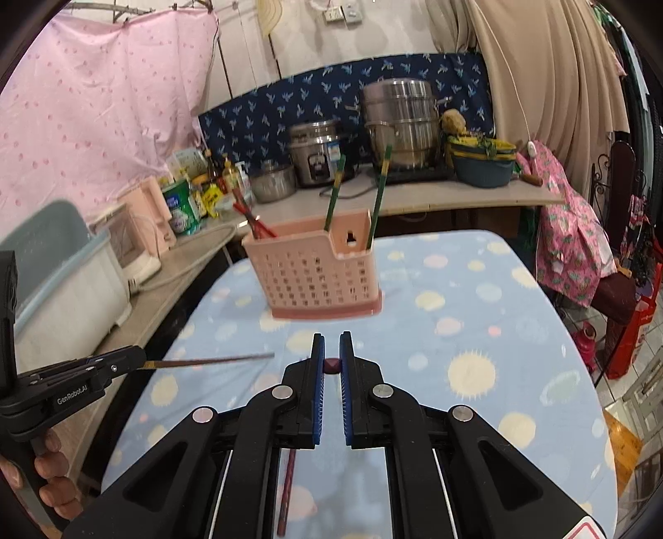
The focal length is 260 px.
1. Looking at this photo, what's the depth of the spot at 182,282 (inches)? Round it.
19 inches
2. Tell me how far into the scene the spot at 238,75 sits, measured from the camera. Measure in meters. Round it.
0.97 meters
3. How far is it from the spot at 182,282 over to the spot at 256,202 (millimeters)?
584 millimeters
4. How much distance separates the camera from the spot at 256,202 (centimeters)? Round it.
98 centimeters
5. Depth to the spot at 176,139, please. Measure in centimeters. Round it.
93 centimeters
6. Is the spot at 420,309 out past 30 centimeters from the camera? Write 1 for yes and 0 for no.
1
